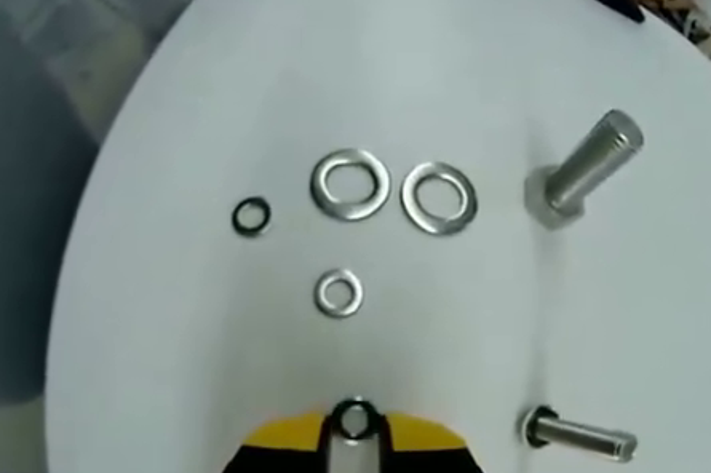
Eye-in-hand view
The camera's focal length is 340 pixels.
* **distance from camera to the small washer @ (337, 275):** 14 centimeters
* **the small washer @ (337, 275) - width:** 2 centimeters
